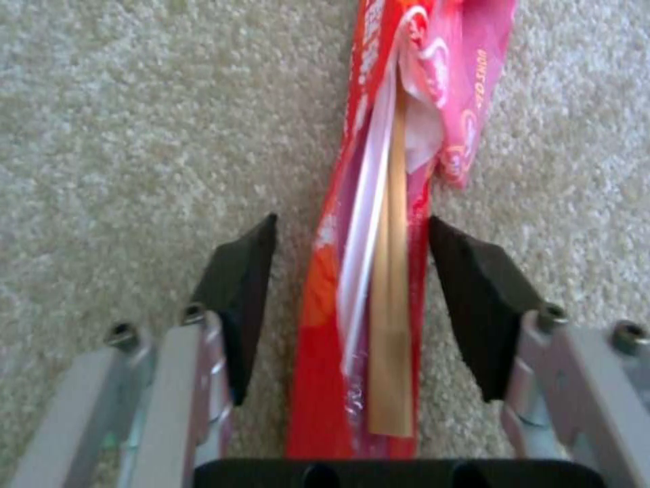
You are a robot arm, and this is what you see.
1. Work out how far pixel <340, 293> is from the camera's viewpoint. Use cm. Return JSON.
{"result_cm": 12}
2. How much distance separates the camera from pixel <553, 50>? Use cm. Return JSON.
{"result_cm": 15}
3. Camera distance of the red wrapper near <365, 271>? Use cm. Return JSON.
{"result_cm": 12}
